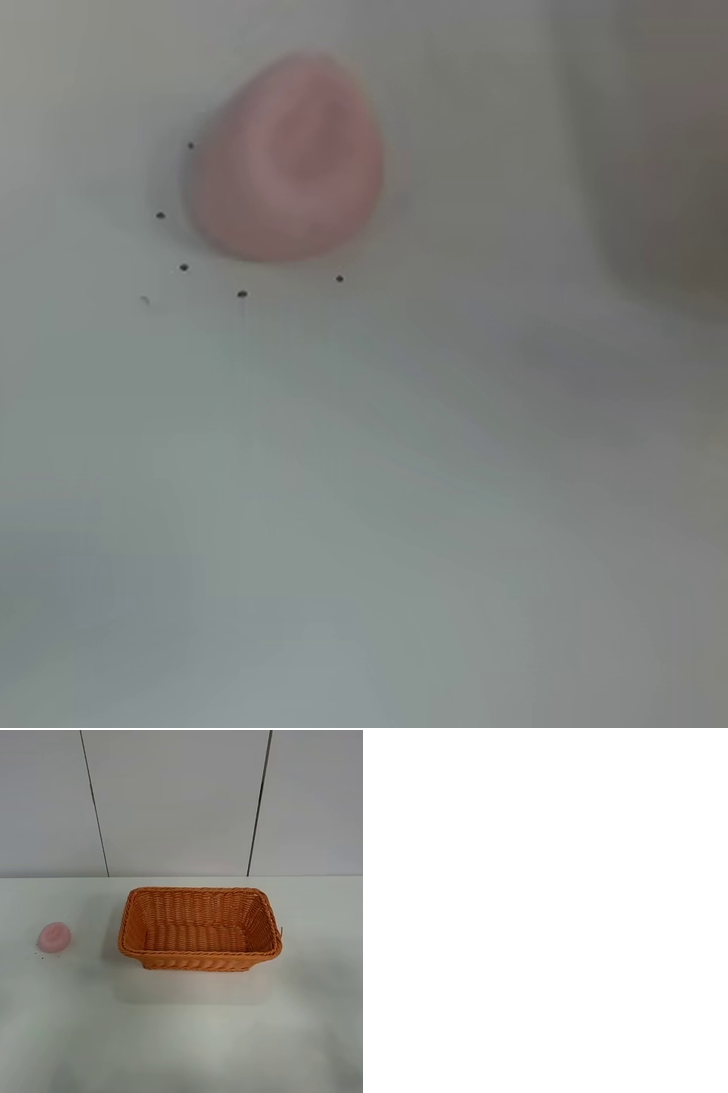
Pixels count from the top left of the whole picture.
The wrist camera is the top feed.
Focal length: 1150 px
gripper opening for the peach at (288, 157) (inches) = 3.1
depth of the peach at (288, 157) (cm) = 42.3
